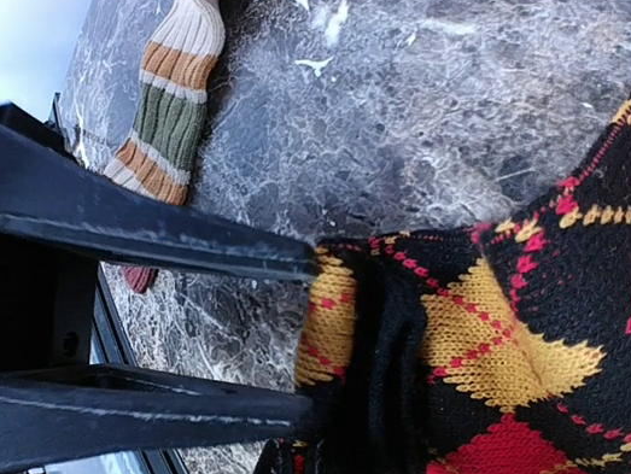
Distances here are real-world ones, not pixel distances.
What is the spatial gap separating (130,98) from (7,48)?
0.403m

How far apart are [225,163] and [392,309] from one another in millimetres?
97

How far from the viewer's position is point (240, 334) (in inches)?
5.71

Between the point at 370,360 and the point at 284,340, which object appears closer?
the point at 370,360

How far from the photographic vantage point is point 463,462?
0.078 metres

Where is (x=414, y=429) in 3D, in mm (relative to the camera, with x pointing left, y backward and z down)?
(-23, -86, 44)

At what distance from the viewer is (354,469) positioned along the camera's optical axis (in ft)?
0.296

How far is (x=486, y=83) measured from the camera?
87 mm

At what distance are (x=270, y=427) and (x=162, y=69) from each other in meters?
0.188

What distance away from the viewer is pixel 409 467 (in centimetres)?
8.4

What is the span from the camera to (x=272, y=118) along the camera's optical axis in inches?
5.56

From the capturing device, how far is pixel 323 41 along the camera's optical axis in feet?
0.412

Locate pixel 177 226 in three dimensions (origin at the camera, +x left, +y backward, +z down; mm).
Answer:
(24, -69, -2)

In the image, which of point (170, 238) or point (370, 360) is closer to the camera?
point (170, 238)

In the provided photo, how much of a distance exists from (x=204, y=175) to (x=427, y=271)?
0.370 ft

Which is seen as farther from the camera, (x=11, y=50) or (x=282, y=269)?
(x=11, y=50)

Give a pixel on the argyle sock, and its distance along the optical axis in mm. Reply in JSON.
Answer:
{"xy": [489, 362], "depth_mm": 77}

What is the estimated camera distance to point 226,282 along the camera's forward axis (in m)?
0.153
